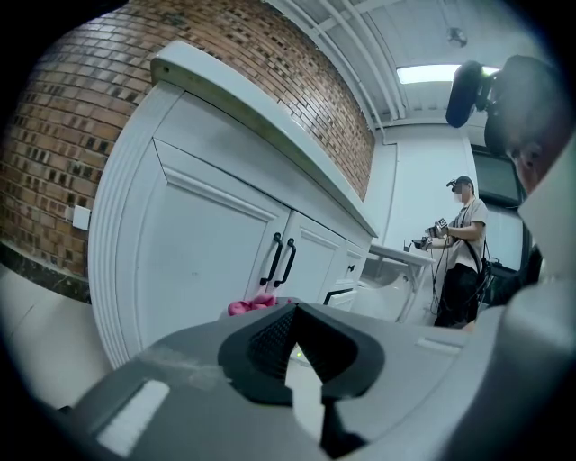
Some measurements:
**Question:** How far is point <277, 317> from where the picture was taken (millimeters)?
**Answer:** 80

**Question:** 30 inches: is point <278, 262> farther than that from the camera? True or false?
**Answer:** False

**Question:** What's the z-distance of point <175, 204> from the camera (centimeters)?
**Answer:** 16.2

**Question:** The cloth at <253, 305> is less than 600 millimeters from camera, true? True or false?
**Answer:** True

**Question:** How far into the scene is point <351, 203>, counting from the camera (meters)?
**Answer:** 0.403

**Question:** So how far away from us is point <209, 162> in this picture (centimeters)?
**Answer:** 17.8

